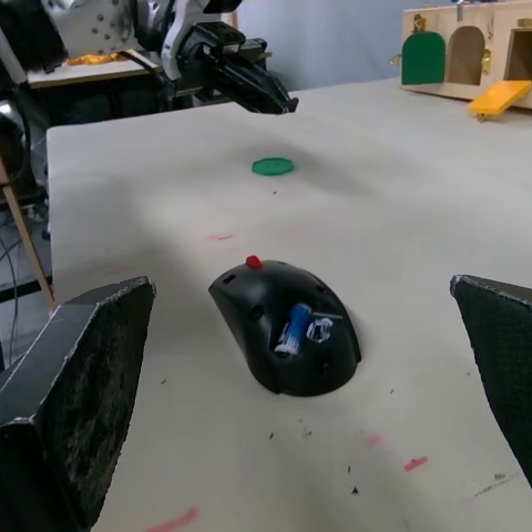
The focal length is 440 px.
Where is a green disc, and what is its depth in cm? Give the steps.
Location: (272, 166)
Edge pixels: (252, 166), (294, 166)
Apparent size = 294 − 252 = 42 px
Physical size ≈ 4.6 cm
Distance = focal length × physical size ÷ apparent size = 440 × 4.6 ÷ 42 = 48.2 cm
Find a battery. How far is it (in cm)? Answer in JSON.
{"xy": [293, 329], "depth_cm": 21.9}
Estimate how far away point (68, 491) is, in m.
0.061
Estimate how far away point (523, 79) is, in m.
0.582
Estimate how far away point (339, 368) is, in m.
0.211
